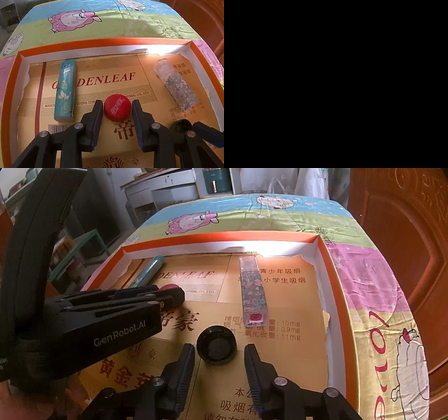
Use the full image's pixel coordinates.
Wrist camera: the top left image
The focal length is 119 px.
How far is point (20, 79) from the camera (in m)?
0.12
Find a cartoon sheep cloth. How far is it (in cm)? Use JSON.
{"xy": [73, 20], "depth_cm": 24.1}
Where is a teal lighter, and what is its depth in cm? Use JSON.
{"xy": [65, 90], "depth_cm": 12.2}
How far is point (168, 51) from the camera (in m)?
0.20
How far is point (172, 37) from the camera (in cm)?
24.9
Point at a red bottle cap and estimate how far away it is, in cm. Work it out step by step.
Position in the image: (117, 110)
Edges: (117, 93), (117, 122)
Size in the image = 122 − 93 = 29 px
Actual size ≈ 3.0 cm
Distance from the camera = focal length × actual size / size in the image = 119 × 3.0 / 29 = 12.3 cm
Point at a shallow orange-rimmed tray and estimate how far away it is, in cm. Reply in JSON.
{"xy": [100, 43], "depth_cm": 15.8}
